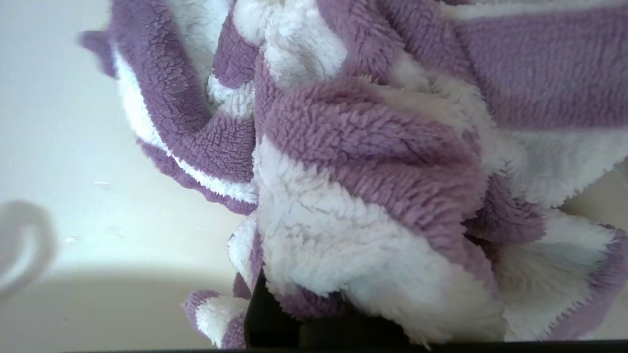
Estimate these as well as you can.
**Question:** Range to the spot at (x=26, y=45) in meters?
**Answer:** Depth: 0.133 m.

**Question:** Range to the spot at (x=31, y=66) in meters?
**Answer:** Depth: 0.137 m.

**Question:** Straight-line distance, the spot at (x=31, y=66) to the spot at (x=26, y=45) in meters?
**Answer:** Just about 0.009 m.

